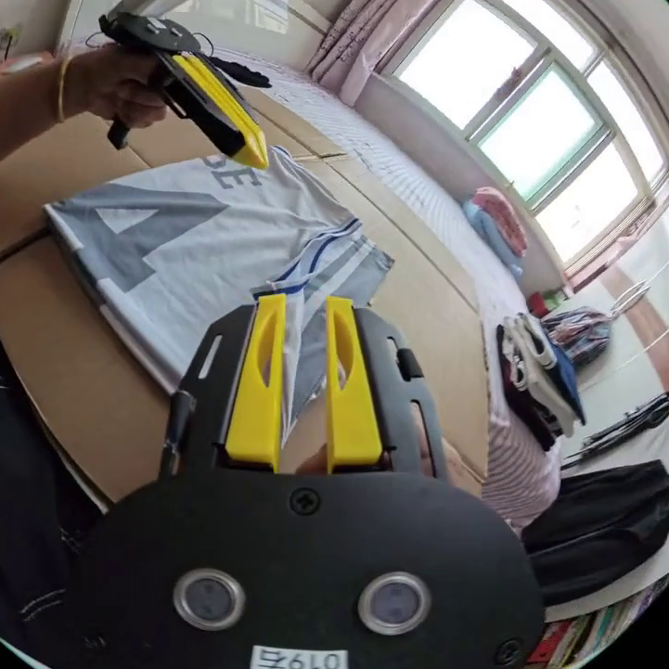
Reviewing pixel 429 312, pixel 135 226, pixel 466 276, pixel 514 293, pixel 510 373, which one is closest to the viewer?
pixel 135 226

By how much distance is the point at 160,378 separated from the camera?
0.234m

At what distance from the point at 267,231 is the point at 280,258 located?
6.4 centimetres

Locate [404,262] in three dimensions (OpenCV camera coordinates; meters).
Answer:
(0.211, -0.211, 0.746)

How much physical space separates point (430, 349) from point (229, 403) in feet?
1.931

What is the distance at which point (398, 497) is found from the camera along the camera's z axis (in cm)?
5.1

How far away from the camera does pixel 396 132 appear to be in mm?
2315

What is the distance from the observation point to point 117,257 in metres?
0.247

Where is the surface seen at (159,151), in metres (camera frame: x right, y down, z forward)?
(-0.352, -0.364, 0.364)

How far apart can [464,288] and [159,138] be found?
1147mm

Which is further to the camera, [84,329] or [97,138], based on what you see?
[97,138]

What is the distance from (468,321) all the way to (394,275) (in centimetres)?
38.3

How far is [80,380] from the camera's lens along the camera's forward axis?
0.183m

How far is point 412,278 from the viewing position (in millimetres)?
722

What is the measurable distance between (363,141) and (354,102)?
1391 mm

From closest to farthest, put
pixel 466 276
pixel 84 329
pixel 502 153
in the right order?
pixel 84 329 → pixel 466 276 → pixel 502 153

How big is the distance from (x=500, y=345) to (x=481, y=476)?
0.665 m

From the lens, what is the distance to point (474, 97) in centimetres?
204.0

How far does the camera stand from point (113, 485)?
0.166 m

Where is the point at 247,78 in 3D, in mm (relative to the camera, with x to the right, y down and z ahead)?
(-469, -1463, 973)

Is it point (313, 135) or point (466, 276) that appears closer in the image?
point (313, 135)

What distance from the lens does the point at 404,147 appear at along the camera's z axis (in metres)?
2.389
